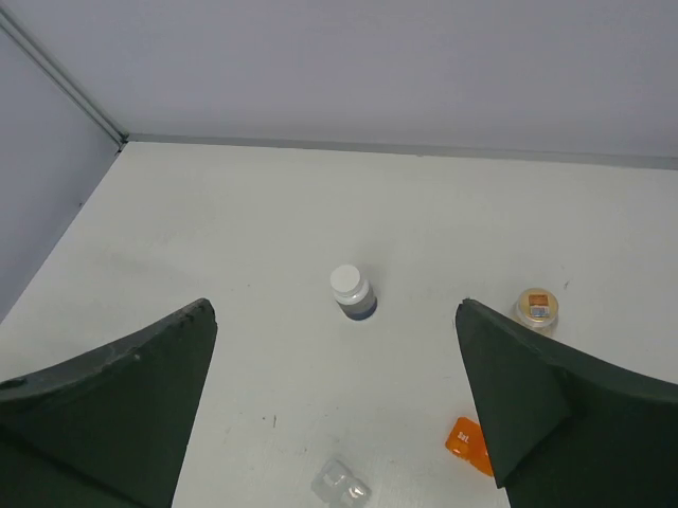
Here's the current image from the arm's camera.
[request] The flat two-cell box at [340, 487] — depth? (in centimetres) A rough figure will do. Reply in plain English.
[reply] From where the picture was taken, the flat two-cell box at [340, 487] is about 48 cm away.
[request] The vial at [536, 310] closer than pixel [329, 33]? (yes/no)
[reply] Yes.
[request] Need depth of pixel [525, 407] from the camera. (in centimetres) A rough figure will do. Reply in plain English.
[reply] Pixel [525, 407] appears at a camera distance of 9 cm.
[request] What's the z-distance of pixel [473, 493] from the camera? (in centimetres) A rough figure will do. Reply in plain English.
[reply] Along the camera's viewing axis, pixel [473, 493] is 44 cm out.
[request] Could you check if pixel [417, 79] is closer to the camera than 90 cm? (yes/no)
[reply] Yes.
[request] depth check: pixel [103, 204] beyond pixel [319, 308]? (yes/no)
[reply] Yes.
